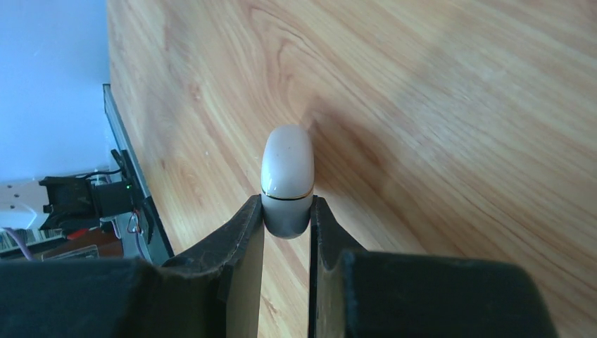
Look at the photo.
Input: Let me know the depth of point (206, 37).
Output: 24.4 cm.
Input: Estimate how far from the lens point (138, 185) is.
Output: 55.3 cm.
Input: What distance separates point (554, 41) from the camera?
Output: 8.1 cm.
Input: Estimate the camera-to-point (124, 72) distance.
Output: 51.0 cm.
